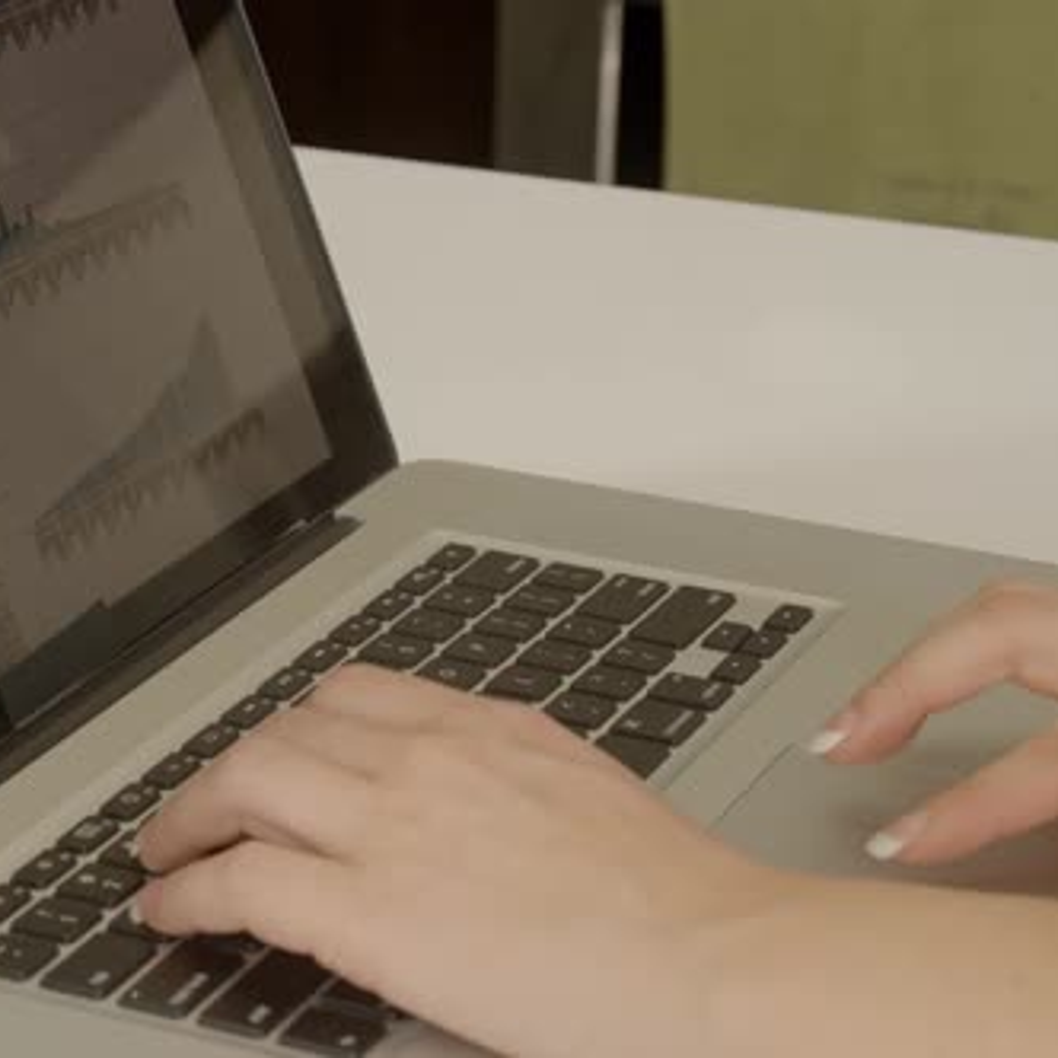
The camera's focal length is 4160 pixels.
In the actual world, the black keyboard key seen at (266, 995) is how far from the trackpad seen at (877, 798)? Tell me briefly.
16.9 cm or so.
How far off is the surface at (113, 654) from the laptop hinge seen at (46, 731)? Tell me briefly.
Around 4.0 cm.
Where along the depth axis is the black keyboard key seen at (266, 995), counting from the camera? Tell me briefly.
Depth: 83.5 cm.
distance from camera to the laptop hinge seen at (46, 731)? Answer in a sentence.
That's 95.3 cm.
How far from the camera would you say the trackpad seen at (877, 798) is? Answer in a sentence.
I'd estimate 92.8 cm.
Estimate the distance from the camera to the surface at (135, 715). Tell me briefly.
Somewhere near 96.3 cm.
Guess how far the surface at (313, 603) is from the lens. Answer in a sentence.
Its depth is about 102.8 cm.
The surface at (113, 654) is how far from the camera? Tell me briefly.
98.6 cm from the camera.
